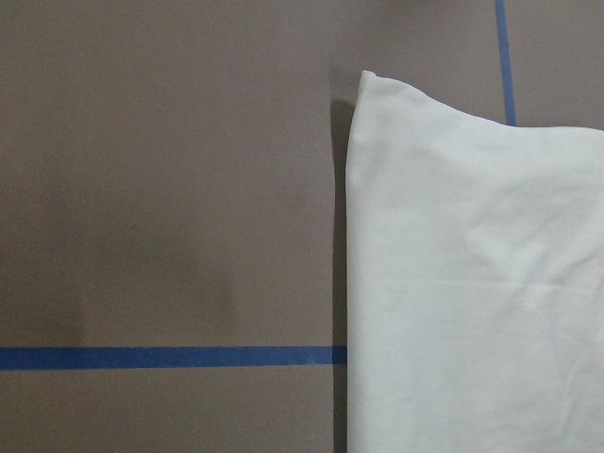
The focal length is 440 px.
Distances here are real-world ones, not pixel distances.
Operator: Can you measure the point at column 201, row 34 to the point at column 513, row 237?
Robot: approx. 23.8 centimetres
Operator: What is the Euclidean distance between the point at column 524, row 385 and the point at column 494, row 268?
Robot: approx. 8.0 centimetres
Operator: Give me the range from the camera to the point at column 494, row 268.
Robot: approx. 28.4 centimetres
